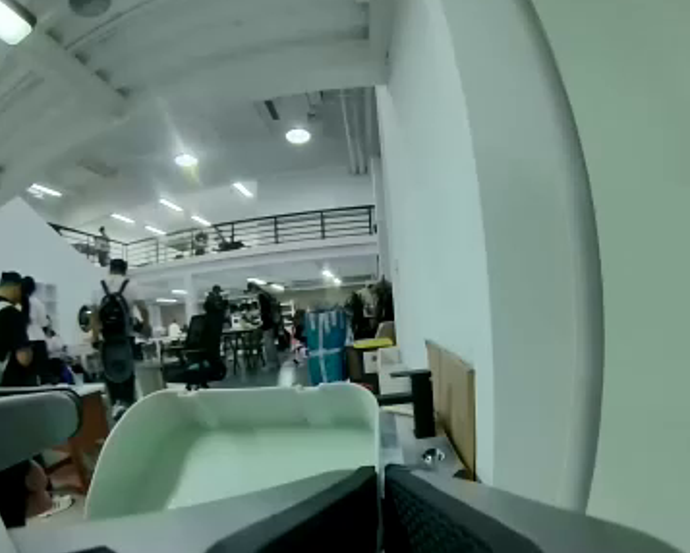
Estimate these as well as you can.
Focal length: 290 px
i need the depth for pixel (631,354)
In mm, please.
Roughly 319 mm.
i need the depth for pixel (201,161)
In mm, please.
Roughly 6255 mm.
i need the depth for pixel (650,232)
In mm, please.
Roughly 290 mm.
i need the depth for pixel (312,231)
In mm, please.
Roughly 7199 mm.
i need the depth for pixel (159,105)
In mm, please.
Roughly 1879 mm.
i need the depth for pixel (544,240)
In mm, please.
Roughly 433 mm.
